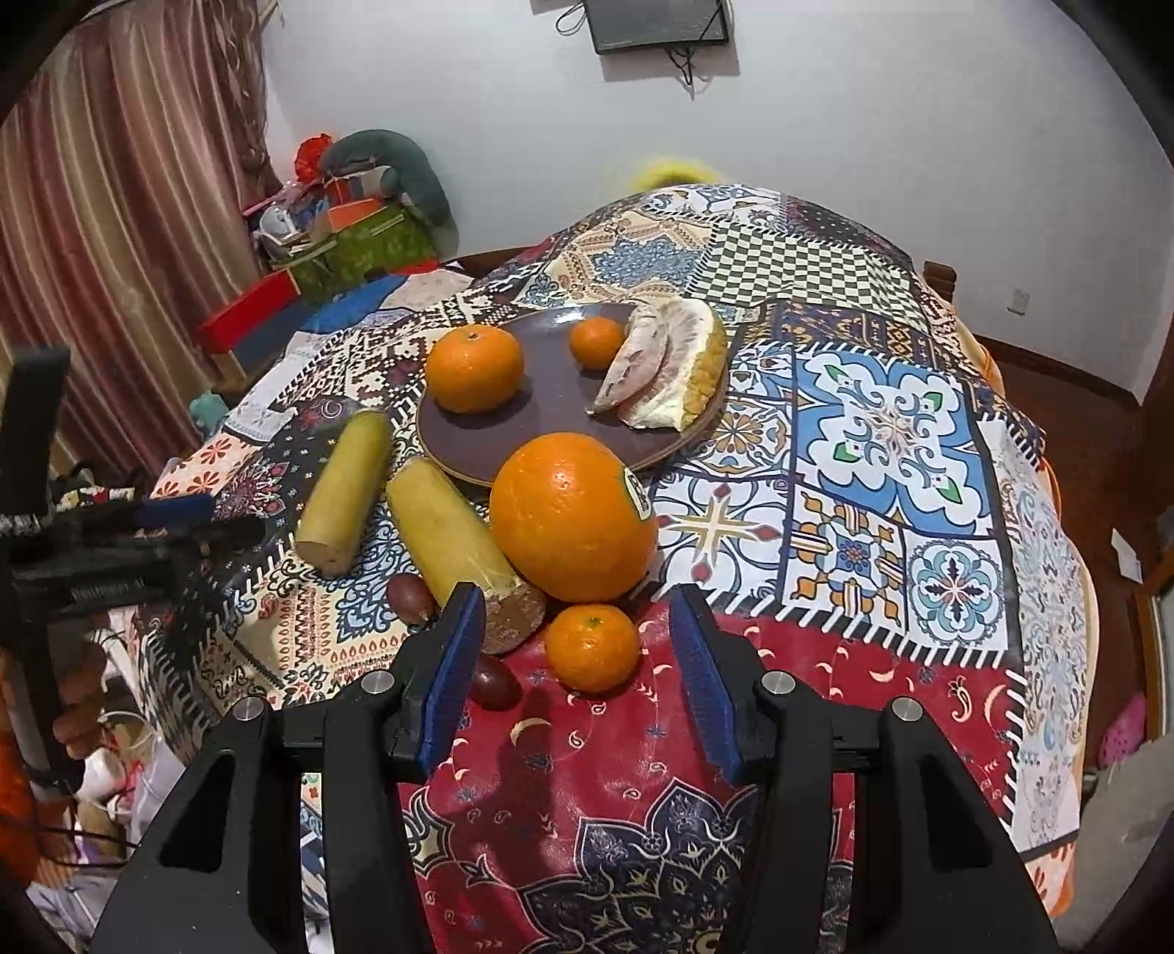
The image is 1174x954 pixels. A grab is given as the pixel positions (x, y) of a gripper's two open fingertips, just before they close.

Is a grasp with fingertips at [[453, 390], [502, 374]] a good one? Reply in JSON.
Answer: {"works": false, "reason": "too_narrow"}

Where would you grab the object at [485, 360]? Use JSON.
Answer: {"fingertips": [[416, 403], [540, 361]]}

